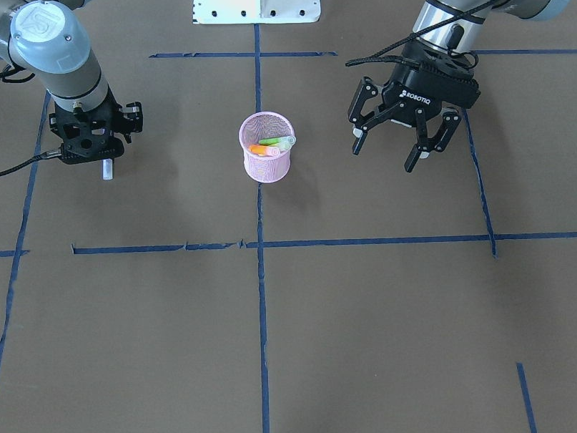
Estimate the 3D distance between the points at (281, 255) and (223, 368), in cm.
19.7
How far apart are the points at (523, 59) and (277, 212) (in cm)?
60.9
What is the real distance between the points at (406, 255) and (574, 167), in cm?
37.6
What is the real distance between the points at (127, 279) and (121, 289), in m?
0.02
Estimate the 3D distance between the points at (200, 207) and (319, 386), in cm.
34.7
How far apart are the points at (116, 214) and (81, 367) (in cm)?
24.7
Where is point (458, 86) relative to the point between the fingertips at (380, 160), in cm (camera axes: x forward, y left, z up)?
-15.6, -6.0, 7.4
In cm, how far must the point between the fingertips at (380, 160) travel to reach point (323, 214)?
19.0
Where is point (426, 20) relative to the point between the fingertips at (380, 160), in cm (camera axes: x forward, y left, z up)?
-11.4, -3.5, 16.2
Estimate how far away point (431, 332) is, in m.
0.78
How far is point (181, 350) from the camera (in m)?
0.76
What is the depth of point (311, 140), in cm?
92.0
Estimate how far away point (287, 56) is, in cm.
100.2
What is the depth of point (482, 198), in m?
0.89
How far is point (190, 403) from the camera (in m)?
0.73
